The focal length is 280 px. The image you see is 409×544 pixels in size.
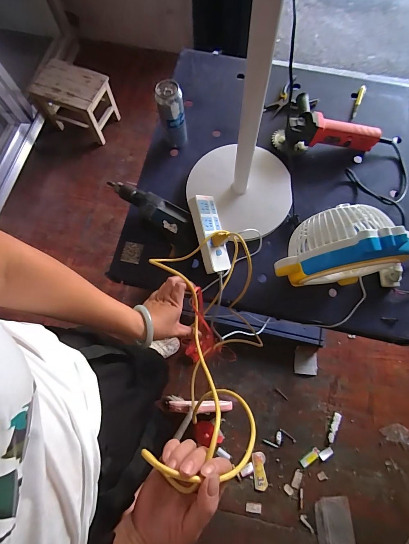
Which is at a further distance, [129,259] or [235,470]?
[129,259]

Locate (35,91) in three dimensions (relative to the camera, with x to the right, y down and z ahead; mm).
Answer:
(-805, -860, 1324)

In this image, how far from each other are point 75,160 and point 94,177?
0.739 feet

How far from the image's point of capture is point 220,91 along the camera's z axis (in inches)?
32.82

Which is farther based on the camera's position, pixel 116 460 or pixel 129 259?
pixel 129 259

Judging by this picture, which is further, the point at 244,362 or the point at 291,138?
the point at 244,362

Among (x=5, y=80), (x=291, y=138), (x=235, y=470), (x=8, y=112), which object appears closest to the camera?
(x=235, y=470)

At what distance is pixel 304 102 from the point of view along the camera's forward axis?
2.545 feet

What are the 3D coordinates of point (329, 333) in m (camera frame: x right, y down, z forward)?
(0.563, 0.279, 1.255)

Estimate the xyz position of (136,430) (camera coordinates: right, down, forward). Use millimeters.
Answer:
(-100, 232, 405)

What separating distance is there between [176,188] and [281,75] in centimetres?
44.4

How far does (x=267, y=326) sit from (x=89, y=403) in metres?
0.965

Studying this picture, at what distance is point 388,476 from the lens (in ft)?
3.589

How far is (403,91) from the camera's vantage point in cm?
84.5

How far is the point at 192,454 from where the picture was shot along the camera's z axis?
305 mm

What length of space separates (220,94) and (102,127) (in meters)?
0.915

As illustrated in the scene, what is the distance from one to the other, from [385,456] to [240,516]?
62.3cm

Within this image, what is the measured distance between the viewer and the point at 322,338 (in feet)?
3.880

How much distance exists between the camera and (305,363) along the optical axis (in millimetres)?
1195

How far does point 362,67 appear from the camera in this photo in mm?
1770

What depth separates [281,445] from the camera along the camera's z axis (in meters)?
1.119

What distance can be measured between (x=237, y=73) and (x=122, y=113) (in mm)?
986

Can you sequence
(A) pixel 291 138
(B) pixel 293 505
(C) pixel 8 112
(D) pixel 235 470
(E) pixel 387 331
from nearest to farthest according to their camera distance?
(D) pixel 235 470, (E) pixel 387 331, (A) pixel 291 138, (B) pixel 293 505, (C) pixel 8 112
